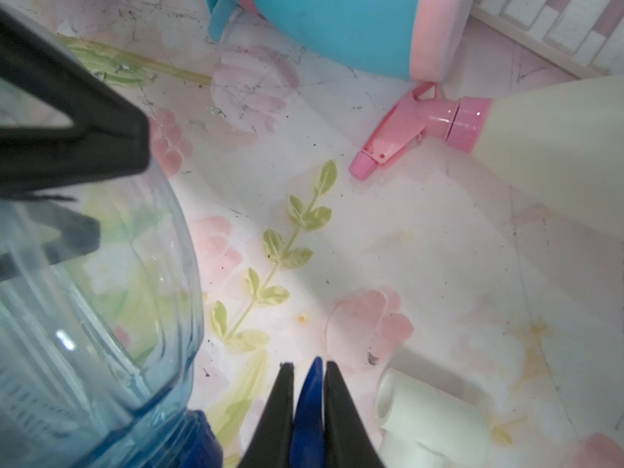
| depth of the spot at pixel (417, 100) | 181 millimeters |
| nearest pick (the cream bottle at (583, 162), the spot at pixel (322, 268)) | The cream bottle at (583, 162) |
| the white pipe tee at (433, 417) z-depth | 167 millimeters |
| the spot at pixel (481, 307) distance from lens | 192 millimeters |
| Euclidean distance the cream bottle at (583, 162) to the spot at pixel (481, 307) | 102 millimeters |
| the spot at pixel (263, 31) range from camera | 204 millimeters |
| more distant of the spot at pixel (429, 101) / the spot at pixel (227, 327) | The spot at pixel (227, 327) |
